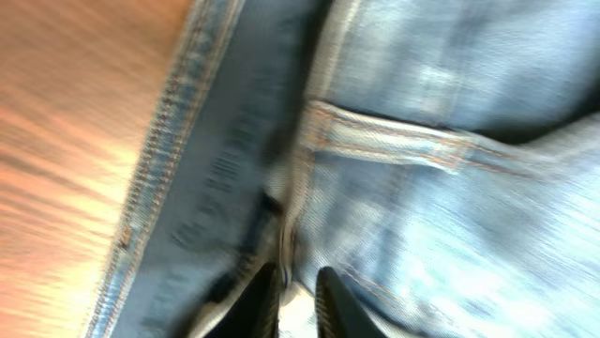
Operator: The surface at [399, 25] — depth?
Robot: roughly 88 mm
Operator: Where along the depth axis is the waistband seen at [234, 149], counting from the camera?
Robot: roughly 100 mm
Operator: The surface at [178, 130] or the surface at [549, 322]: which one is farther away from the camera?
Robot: the surface at [549, 322]
